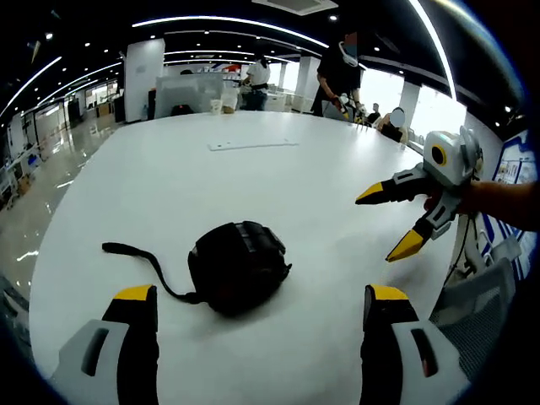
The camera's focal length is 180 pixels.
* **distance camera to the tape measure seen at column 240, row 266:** 125 mm
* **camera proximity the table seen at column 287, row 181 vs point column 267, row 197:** Point column 267, row 197
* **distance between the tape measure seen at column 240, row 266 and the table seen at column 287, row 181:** 287 mm
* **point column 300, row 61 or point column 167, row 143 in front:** Point column 167, row 143
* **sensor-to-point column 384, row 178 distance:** 510 mm
